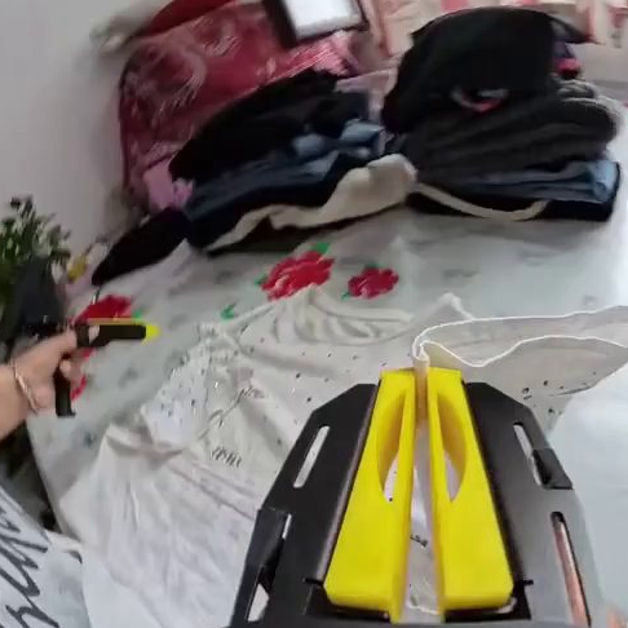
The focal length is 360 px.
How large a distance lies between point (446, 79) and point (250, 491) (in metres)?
0.685

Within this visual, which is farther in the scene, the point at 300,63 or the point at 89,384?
the point at 300,63

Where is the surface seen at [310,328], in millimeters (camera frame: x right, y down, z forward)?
(-6, 22, 581)

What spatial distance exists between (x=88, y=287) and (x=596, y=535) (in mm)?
1660

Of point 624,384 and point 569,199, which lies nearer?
point 624,384

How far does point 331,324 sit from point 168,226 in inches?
35.96

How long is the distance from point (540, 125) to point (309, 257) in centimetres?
51.4

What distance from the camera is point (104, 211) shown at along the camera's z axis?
5.565ft

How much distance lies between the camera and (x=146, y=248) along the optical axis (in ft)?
4.073

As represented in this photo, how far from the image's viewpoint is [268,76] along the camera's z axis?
56.91 inches

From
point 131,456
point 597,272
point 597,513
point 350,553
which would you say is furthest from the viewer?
point 131,456

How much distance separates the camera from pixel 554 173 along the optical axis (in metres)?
0.519

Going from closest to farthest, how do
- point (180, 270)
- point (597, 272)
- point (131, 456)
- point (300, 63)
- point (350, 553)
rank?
point (350, 553) → point (597, 272) → point (131, 456) → point (180, 270) → point (300, 63)

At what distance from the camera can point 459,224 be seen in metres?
0.668

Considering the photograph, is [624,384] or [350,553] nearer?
[350,553]

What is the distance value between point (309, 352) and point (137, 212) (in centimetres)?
147.8

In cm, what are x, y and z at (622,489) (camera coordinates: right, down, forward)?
(28.7, 15.8, 23.0)

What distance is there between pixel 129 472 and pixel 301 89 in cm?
77.9

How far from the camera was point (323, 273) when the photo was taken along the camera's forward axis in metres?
0.710

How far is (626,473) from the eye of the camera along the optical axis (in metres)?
0.238

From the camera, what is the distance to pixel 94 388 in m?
0.776

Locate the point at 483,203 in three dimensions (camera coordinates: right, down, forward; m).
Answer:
(0.318, -0.227, 0.647)

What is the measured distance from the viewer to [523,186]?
58.5 centimetres
